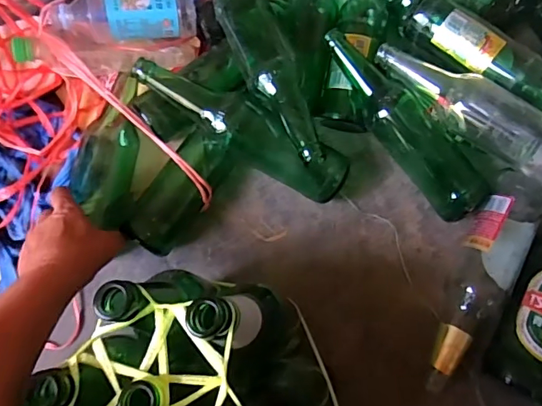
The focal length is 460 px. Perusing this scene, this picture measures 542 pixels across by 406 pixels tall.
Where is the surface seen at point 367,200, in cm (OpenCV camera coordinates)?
(12.2, -0.4, 57.8)

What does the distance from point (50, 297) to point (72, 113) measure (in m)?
0.331

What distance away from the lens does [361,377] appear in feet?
1.697

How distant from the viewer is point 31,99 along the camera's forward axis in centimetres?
63.1

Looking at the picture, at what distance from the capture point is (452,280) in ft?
1.701

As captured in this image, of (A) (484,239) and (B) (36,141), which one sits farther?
(B) (36,141)

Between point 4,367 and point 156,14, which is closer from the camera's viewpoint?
point 4,367

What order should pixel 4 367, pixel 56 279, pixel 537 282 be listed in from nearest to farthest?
pixel 4 367
pixel 56 279
pixel 537 282

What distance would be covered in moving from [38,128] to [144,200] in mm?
208

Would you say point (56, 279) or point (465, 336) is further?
point (465, 336)

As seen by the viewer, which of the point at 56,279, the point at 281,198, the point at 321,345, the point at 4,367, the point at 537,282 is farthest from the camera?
the point at 281,198

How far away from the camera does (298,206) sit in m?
0.592

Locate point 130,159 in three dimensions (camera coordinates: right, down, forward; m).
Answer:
(-0.177, -0.057, 0.611)

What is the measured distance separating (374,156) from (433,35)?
0.544ft

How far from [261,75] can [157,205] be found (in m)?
0.198

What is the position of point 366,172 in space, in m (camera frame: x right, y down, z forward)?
(0.124, -0.039, 0.587)

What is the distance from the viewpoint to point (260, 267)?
0.582 meters

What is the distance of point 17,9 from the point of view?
600 mm

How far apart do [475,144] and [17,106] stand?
578 millimetres

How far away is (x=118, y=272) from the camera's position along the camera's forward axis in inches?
23.20

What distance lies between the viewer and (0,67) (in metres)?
0.609

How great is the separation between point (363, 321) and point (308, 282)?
3.13 inches

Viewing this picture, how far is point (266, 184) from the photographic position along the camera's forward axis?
606 millimetres
